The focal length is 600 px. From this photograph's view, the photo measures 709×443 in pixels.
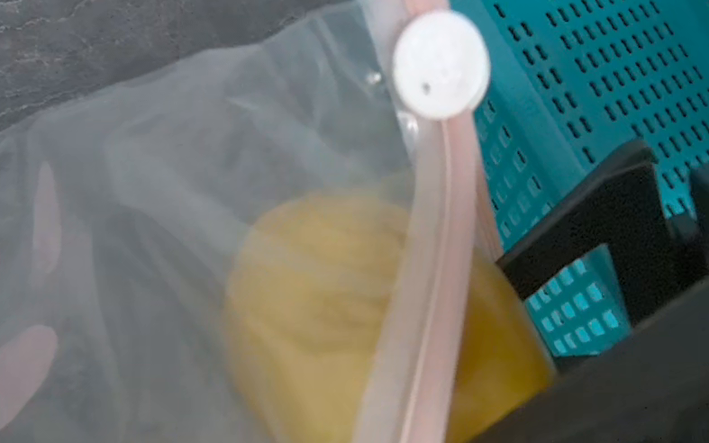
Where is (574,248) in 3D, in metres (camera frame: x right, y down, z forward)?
(0.053, 0.007, 0.143)

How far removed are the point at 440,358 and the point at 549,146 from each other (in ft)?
0.399

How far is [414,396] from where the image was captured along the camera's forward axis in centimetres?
8.3

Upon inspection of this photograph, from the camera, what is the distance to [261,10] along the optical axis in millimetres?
325

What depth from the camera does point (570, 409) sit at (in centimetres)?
6.9

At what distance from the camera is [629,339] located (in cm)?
7.2

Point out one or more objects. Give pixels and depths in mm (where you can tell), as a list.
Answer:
- yellow potato [322, 311]
- white slider [439, 67]: 102 mm

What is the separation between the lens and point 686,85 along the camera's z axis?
1.175ft

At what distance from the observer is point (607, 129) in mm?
335

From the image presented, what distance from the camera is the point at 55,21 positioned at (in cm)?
29.9

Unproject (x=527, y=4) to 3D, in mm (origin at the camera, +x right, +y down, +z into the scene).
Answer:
(97, -110, 358)

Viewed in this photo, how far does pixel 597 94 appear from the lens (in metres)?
0.347
